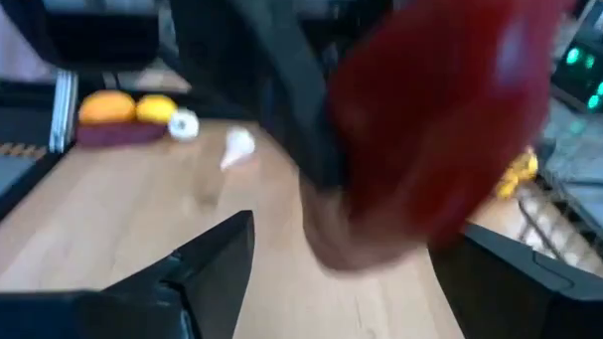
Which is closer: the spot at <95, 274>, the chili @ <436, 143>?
It's the chili @ <436, 143>.
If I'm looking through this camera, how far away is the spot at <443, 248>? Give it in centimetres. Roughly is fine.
Approximately 9 centimetres.
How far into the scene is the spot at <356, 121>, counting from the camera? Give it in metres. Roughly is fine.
It's 0.07 metres away.
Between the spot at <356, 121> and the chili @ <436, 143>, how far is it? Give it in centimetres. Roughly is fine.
The distance is about 2 centimetres.
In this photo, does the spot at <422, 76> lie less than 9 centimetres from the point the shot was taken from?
yes
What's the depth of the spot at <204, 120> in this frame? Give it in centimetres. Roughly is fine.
Maybe 57 centimetres.
